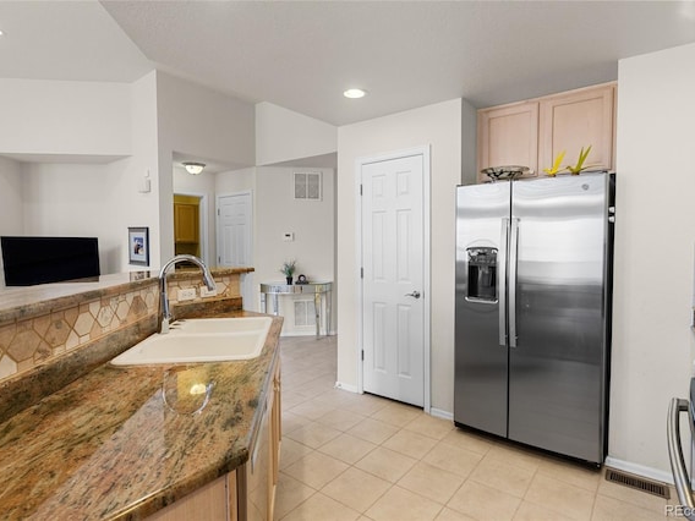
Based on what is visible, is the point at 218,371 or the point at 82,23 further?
the point at 82,23

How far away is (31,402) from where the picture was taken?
1086 mm

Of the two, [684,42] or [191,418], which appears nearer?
[191,418]

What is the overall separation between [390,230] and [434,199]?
46cm

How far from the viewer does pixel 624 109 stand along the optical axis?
2302 millimetres

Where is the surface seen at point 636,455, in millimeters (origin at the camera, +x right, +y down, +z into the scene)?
(1676, 1130, 2301)

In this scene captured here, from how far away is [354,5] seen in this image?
1.78 m

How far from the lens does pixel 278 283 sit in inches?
213

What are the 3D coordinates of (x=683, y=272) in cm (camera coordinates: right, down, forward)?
(183, 6, 216)

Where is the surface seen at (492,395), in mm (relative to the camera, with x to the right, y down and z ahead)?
(963, 897, 2648)

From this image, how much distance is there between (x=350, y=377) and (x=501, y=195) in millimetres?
2083

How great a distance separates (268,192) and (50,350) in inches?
172

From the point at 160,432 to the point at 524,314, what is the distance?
2.17 meters

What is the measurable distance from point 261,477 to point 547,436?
6.23 feet

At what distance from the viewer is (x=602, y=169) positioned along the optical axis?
8.40 feet

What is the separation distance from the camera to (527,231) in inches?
96.4

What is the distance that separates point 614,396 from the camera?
2363 mm

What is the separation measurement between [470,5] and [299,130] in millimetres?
3318

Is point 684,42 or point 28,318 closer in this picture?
point 28,318

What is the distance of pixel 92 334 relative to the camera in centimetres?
142

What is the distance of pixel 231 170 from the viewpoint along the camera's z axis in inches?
223

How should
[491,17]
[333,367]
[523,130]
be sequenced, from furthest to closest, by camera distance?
[333,367] → [523,130] → [491,17]

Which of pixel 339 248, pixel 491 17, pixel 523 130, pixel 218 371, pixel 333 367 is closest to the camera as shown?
pixel 218 371
